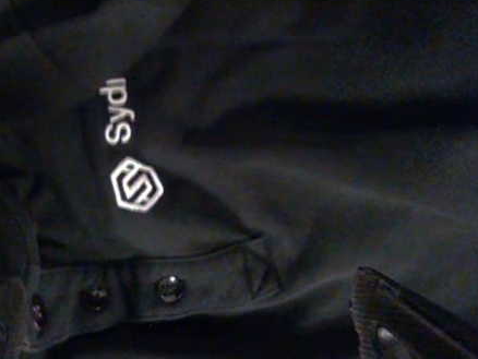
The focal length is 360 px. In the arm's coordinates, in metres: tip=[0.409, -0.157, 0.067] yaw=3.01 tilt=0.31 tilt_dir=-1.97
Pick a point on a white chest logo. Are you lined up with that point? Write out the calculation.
White chest logo: at (133, 184)
Going straight down, the gripper lands at: (177, 212)
Error right in the picture ≈ -0.020 m
Error up in the picture ≈ 0.013 m
Picture right, in the arm's axes = (cos(yaw), sin(yaw)) = (cos(3.01), sin(3.01)) = (-0.991, 0.131)
Picture up, in the arm's axes = (-sin(yaw), cos(yaw)) = (-0.131, -0.991)
Move = error right × picture right + error up × picture up = -0.020 × (-0.991, 0.131) + 0.013 × (-0.131, -0.991) = (0.018, -0.016) m
New position = tip + move = (0.409, -0.157) + (0.018, -0.016) = (0.427, -0.173) m
Distance to move = √(0.018² + (-0.016)²) = 0.024 m
Lined up (within 0.02 m)? 0.024 ≥ 0.02, so no
